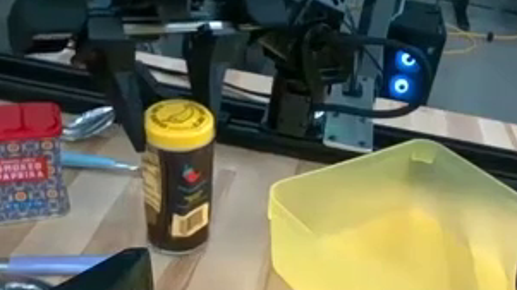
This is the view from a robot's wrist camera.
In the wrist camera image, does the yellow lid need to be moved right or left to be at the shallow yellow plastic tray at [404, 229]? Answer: right
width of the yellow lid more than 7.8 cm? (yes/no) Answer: No
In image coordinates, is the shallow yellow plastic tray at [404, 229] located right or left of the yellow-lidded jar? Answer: right
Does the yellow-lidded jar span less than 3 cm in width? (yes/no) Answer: No
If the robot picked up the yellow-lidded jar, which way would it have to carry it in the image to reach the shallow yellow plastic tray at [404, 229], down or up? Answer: down
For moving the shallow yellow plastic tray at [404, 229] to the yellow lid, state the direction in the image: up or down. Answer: up
